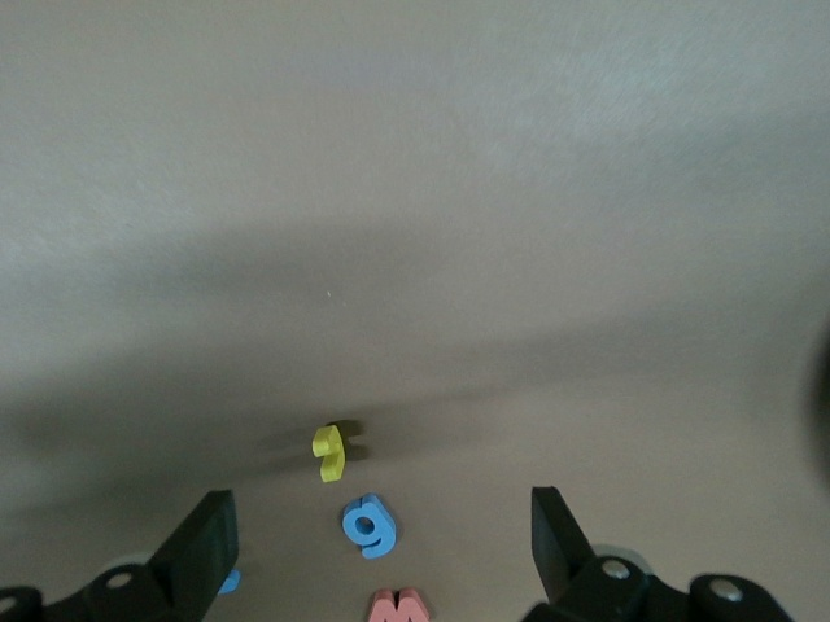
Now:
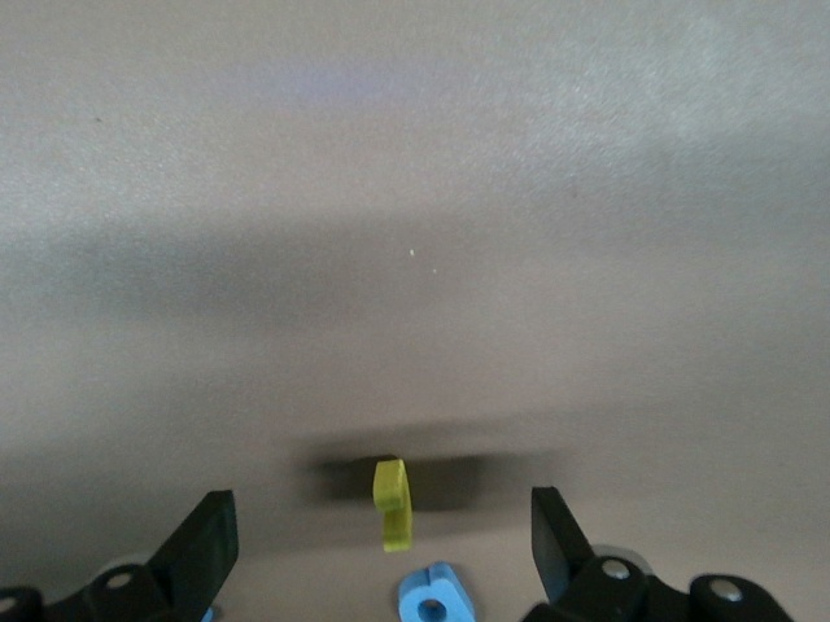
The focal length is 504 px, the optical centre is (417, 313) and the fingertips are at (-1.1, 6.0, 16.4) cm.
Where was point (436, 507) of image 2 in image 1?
[362, 451]
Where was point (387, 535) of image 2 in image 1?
[324, 473]
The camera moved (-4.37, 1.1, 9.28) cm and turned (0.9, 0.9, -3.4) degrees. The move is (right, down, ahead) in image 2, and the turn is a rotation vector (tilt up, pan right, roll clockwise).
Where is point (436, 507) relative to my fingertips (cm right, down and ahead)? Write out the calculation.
Same point in image 1: (362, 451)
Lens distortion: small
With the camera's turn undone = (362, 451) rotated by (-0.9, -0.9, 3.4) degrees = (345, 456)
Parallax in x = 345 - 436 = -91 px
Pixels from centre = 345 - 417 = -72 px
Depth = (focal length * move right - pixels from centre * move ahead) / parallax = (504 * (-4.37) - (-72) * 9.28) / (-91) = (-2202.48 - (-668.16)) / (-91) = -1534.32 / (-91) = 16.9 cm
Right of the camera = (x - centre x) * depth / focal length = (436 - 417) * 16.9 / 504 = 0.6 cm
Down from the camera = (y - centre y) * depth / focal length = (507 - 313) * 16.9 / 504 = 6.5 cm
Offset = (right, down, depth) - fingertips = (0.6, 6.5, 16.9) - (-1.1, 6.0, 16.4) = (1.7, 0.5, 0.5) cm
If I closed now, would that point be between the fingertips? yes
